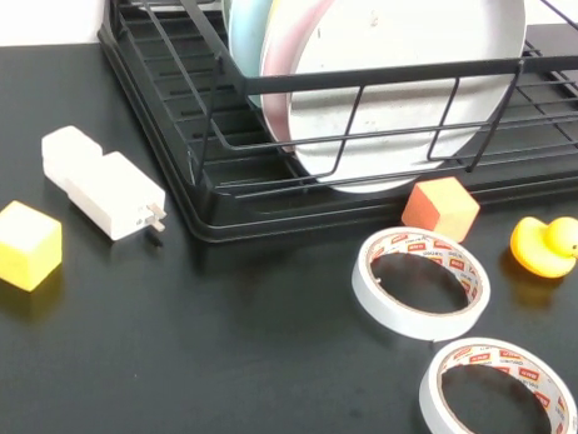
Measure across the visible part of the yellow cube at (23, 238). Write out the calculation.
Actual size ~ 5.0 cm
Opposite edges: (3, 279), (38, 211)
Size in pixels = sqrt((38 - 3)**2 + (279 - 211)**2) = 76 px
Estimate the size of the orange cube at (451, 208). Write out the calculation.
Actual size ~ 5.0 cm
Opposite edges: (411, 195), (475, 216)
Size in pixels = sqrt((475 - 411)**2 + (216 - 195)**2) = 67 px
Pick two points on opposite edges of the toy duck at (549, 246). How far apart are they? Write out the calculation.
Actual size ~ 4.0 cm
Opposite edges: (549, 224), (549, 277)
Size in pixels = 277 - 224 = 53 px
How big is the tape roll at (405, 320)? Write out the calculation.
Actual size ~ 9.3 cm
Opposite edges: (360, 254), (480, 314)
Size in pixels = sqrt((480 - 360)**2 + (314 - 254)**2) = 134 px
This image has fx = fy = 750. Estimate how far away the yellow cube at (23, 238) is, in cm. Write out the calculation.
Distance from the camera = focal length * actual size / size in pixels = 750 * 5.0 / 76 = 49.3 cm
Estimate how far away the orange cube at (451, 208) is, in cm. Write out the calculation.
Distance from the camera = focal length * actual size / size in pixels = 750 * 5.0 / 67 = 56.0 cm
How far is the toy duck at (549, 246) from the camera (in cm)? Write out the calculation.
Distance from the camera = focal length * actual size / size in pixels = 750 * 4.0 / 53 = 56.6 cm
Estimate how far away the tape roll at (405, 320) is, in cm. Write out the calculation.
Distance from the camera = focal length * actual size / size in pixels = 750 * 9.3 / 134 = 52.1 cm
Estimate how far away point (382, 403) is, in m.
0.473
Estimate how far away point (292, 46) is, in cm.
52.8
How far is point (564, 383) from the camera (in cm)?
50.8
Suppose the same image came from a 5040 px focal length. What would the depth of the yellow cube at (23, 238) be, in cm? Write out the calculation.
Distance from the camera = focal length * actual size / size in pixels = 5040 * 5.0 / 76 = 331.6 cm
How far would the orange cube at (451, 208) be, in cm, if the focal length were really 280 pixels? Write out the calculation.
Distance from the camera = focal length * actual size / size in pixels = 280 * 5.0 / 67 = 20.9 cm
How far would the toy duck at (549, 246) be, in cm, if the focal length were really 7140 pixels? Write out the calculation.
Distance from the camera = focal length * actual size / size in pixels = 7140 * 4.0 / 53 = 538.9 cm
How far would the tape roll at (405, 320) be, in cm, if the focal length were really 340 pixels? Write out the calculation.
Distance from the camera = focal length * actual size / size in pixels = 340 * 9.3 / 134 = 23.6 cm
